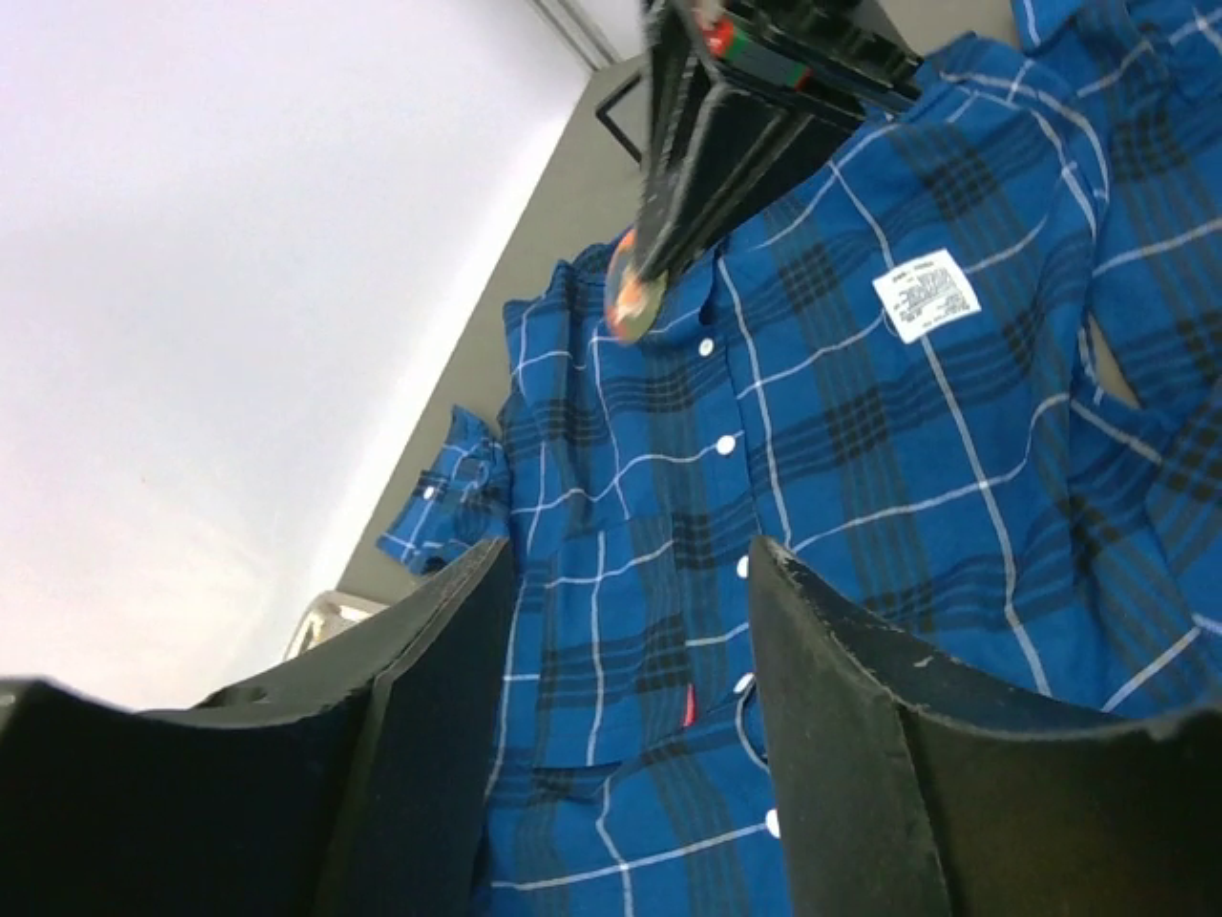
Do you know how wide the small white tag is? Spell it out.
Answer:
four centimetres
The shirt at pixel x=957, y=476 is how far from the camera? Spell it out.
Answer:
thirty-six centimetres
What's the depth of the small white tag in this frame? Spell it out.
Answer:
forty-one centimetres
